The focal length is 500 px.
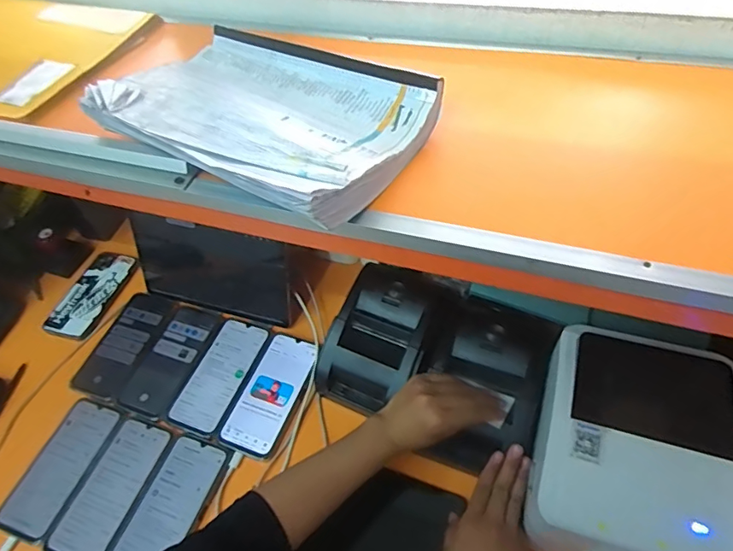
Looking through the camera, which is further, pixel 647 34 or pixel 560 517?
pixel 647 34

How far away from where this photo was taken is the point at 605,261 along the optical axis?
1.195ft

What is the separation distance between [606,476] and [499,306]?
0.770 ft

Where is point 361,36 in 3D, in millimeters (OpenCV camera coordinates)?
(-6, -289, 602)

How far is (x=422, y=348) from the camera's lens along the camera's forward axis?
0.596 meters

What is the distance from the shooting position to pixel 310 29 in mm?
613

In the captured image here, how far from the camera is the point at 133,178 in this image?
482 mm

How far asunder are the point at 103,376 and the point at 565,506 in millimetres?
630

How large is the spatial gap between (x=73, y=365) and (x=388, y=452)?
0.517 m

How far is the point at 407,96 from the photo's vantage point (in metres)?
0.464

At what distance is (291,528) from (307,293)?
363mm

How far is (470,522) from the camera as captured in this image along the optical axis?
497 mm

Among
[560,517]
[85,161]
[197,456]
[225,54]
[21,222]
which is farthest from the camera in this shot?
[21,222]

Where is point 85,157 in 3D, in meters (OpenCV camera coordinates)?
(-0.283, -0.119, 0.502)

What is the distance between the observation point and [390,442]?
0.516m

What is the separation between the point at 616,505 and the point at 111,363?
66.8cm

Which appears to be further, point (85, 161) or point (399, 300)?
point (399, 300)

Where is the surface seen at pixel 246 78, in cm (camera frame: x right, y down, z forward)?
(-12.7, -20.9, 52.7)

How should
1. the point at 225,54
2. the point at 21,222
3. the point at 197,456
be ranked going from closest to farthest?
the point at 225,54 → the point at 197,456 → the point at 21,222

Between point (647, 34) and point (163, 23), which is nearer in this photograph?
point (647, 34)

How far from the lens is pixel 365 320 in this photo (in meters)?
0.626

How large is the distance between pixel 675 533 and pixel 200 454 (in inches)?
20.18

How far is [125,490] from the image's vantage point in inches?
23.99
